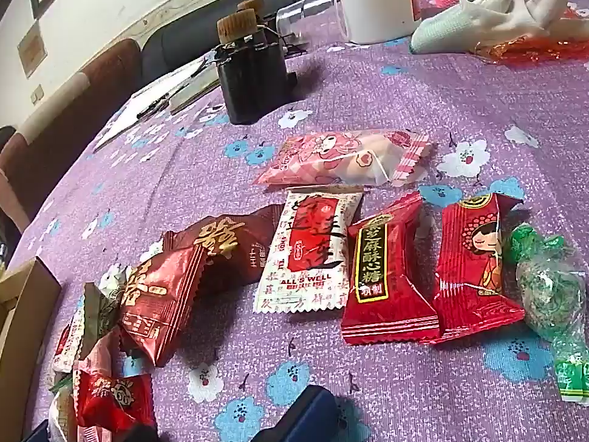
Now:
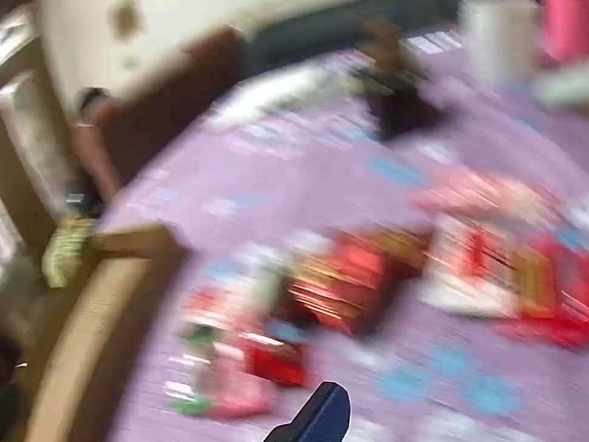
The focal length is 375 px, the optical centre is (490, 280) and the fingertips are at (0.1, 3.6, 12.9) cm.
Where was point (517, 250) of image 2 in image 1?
[367, 220]
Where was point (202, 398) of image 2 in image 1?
out of view
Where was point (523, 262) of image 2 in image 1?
[373, 235]
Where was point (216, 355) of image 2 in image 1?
[72, 404]
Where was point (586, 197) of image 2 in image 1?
[461, 137]
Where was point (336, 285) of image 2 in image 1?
[148, 301]
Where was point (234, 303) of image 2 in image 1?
[77, 340]
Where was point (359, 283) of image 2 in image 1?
[166, 297]
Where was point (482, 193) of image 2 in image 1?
[328, 155]
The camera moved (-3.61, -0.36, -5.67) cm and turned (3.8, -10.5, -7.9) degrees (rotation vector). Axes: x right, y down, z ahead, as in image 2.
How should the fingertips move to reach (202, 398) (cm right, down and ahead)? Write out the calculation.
In image 1: out of view, so can't triangulate
Depth ≈ 16.2 cm
Right of the camera ≈ -16.8 cm
Down from the camera ≈ 6.8 cm
Offset = (right, down, depth) − fingertips = (-16.8, 6.8, 16.2) − (0.1, 3.6, 12.9) = (-16.9, 3.2, 3.3) cm
Between the fingers? no
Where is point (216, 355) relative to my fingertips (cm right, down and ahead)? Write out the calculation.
In image 1: (72, 404)
Lens distortion: too large to triangulate
Depth ≈ 17.6 cm
Right of the camera ≈ -16.3 cm
Down from the camera ≈ 4.4 cm
Offset = (right, down, depth) − fingertips = (-16.3, 4.4, 17.6) − (0.1, 3.6, 12.9) = (-16.4, 0.8, 4.7) cm
Between the fingers? no
